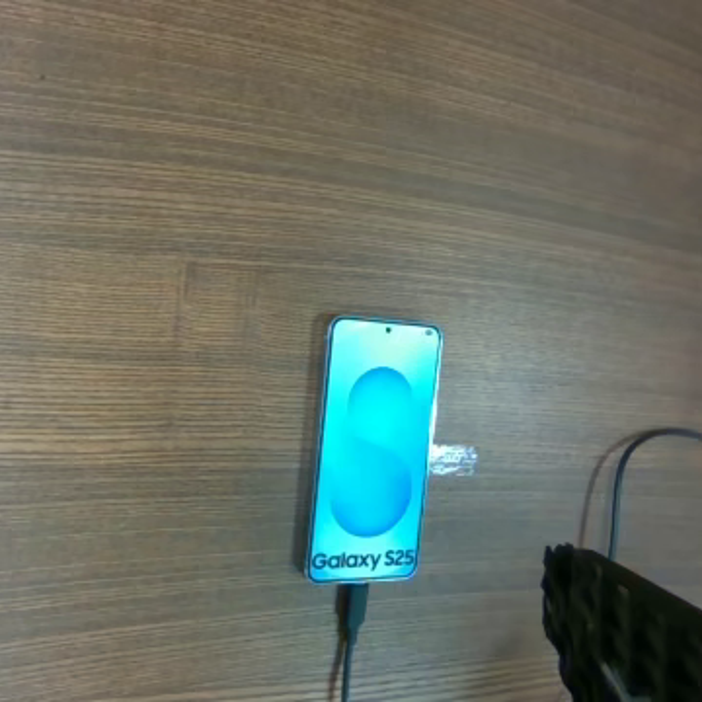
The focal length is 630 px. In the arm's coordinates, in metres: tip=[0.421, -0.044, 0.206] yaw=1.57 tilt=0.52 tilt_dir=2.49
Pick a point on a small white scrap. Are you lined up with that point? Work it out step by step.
Small white scrap: at (455, 461)
Going straight down, the gripper lands at: (105, 400)
Offset right in the picture ≈ 0.203 m
Offset up in the picture ≈ -0.042 m
Picture right, in the arm's axes = (cos(yaw), sin(yaw)) = (cos(1.57), sin(1.57)) = (0.001, 1.000)
Picture up, in the arm's axes = (-sin(yaw), cos(yaw)) = (-1.000, 0.001)
Move = offset right × picture right + offset up × picture up = 0.203 × (0.001, 1.000) + (-0.042) × (-1.000, 0.001) = (0.042, 0.203) m
Target = tip + move = (0.421, -0.044) + (0.042, 0.203) = (0.463, 0.159) m
Distance to move = √(0.042² + 0.203²) = 0.207 m
Lined up (within 0.02 m)? 0.207 ≥ 0.02, so no
